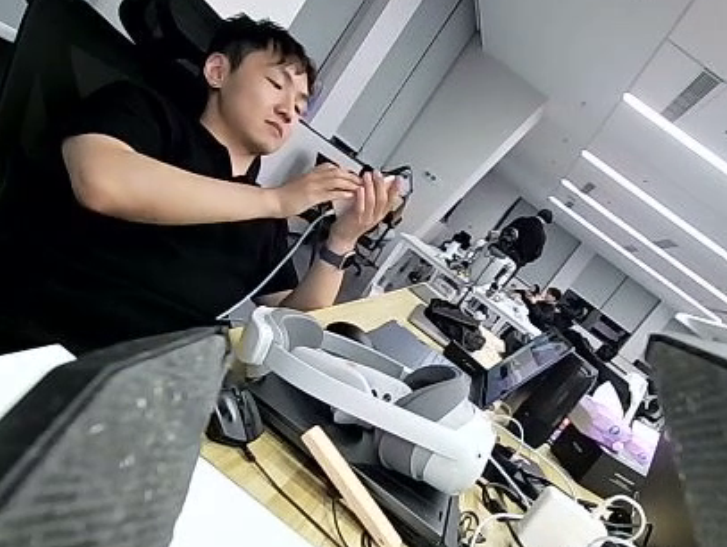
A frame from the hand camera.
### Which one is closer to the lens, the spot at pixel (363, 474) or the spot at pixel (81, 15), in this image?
the spot at pixel (363, 474)

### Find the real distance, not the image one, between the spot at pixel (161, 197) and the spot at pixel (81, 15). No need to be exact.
37 centimeters

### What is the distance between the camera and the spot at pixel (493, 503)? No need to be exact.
68 centimeters

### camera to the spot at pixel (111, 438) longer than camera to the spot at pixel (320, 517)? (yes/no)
no

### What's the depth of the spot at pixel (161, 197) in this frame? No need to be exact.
82 centimeters

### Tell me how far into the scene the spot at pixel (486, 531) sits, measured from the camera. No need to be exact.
60 centimeters

